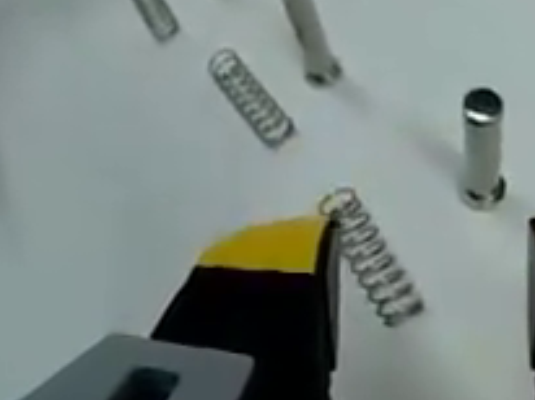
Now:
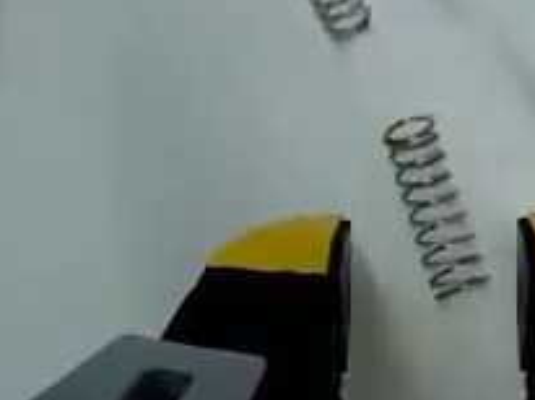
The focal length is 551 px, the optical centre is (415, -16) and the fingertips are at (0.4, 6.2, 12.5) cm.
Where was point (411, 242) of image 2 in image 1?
[355, 284]
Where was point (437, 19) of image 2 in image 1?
[347, 115]
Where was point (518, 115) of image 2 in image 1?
[426, 175]
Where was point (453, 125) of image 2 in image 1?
[374, 194]
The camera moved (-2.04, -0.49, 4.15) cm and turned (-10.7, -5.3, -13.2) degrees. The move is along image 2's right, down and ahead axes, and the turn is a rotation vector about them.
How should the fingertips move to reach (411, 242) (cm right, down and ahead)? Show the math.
Match in image 1: (355, 284)
Lens distortion: too large to triangulate
Depth by eye ≈ 13.1 cm
Right of the camera ≈ -0.1 cm
Down from the camera ≈ 6.6 cm
From the fingertips = (right, down, depth) - fingertips = (-0.1, 6.6, 13.1) - (0.4, 6.2, 12.5) = (-0.5, 0.4, 0.6) cm
Would the fingertips close on that exact spot? maybe
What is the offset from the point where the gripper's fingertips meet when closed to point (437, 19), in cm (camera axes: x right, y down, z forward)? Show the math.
Match in image 1: (347, 115)
Lens distortion: small
Without the rotation = (347, 115) rotated by (10.7, 5.3, 13.2) degrees = (383, -3)
Shift in x = 383 - 437 = -54 px
Pixels from centre = 383 - 415 = -32 px
Depth = (focal length × move right - pixels from centre × move ahead) / shift = (551 × (-2.04) - (-32) × 4.15) / (-54) = (-1124.04 - (-132.8)) / (-54) = -991.24 / (-54) = 18.4 cm
Right of the camera = (x - centre x) × depth / focal length = (437 - 415) × 18.4 / 551 = 0.7 cm
Down from the camera = (y - centre y) × depth / focal length = (19 - (-16)) × 18.4 / 551 = 1.2 cm
From the fingertips = (right, down, depth) - fingertips = (0.7, 1.2, 18.4) - (0.4, 6.2, 12.5) = (0.3, -5.0, 5.9) cm
Would the fingertips close on that exact spot? no
